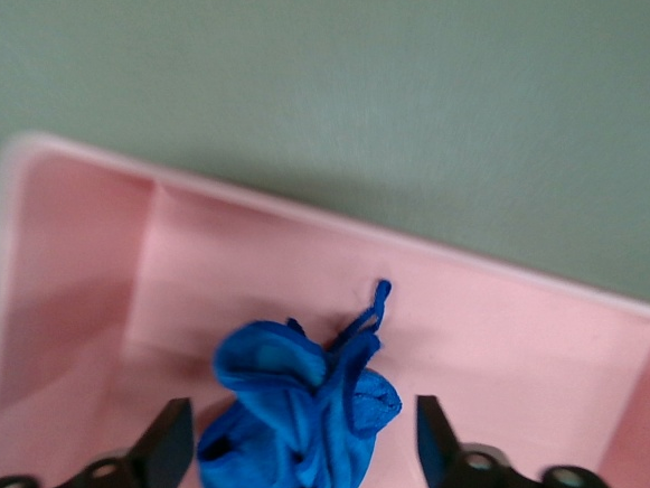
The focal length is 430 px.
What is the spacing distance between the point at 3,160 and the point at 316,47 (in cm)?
17.6

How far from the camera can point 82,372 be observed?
0.214 metres

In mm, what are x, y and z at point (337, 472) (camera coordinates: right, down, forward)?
(6, 117, 219)

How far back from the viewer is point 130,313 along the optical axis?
0.811 ft

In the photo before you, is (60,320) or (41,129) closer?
(60,320)

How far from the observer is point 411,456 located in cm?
26.4

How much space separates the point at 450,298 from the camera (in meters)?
0.243

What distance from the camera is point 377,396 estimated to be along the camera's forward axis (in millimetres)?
239

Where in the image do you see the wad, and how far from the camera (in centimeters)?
(299, 415), 20.0 centimeters

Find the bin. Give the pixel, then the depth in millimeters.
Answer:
(510, 317), 245 millimeters

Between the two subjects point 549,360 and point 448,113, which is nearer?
point 448,113

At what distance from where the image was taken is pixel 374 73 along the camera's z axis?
0.222m

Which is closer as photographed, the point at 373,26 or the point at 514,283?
the point at 373,26

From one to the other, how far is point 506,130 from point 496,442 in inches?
7.32

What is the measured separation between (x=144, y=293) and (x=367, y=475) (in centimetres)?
17.5

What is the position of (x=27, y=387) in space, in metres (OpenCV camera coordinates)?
(-0.120, 0.058, 0.175)

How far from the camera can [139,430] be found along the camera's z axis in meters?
0.262

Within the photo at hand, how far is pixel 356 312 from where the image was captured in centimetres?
24.5

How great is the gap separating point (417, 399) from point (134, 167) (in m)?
0.130
